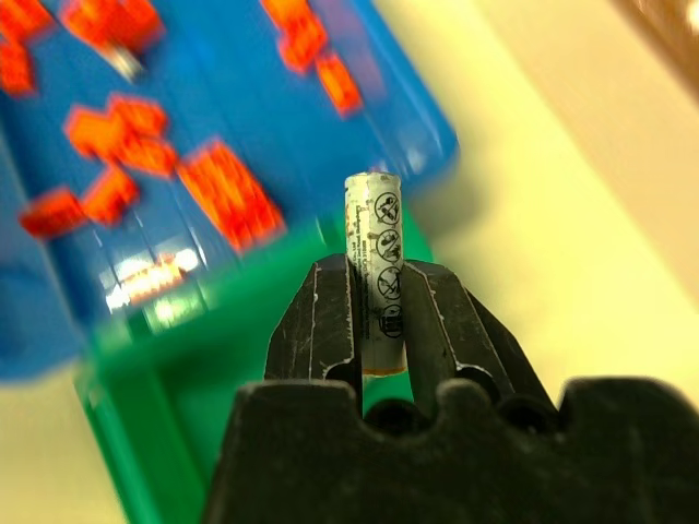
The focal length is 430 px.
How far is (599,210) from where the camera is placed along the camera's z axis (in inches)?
10.39

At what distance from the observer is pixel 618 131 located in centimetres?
27.8

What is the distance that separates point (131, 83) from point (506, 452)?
304mm

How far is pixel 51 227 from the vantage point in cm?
24.4

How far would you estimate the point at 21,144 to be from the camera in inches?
10.31

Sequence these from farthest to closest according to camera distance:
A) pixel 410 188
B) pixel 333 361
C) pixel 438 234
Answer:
1. pixel 438 234
2. pixel 410 188
3. pixel 333 361

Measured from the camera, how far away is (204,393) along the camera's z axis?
0.229 m

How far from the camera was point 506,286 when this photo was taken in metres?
0.249

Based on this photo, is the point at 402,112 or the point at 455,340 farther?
the point at 402,112

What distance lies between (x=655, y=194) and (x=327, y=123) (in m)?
0.211

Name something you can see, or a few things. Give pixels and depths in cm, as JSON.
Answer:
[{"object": "single battery", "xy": [374, 263], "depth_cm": 10.1}]

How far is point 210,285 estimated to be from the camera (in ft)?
0.582

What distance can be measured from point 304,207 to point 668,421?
0.218 metres

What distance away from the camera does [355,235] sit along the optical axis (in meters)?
0.102

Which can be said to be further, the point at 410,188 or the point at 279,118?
the point at 279,118

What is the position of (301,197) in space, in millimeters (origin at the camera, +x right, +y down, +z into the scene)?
(-26, -37, 257)

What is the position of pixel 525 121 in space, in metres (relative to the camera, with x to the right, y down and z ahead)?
(0.116, -0.088, 0.276)

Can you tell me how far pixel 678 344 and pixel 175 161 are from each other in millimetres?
316
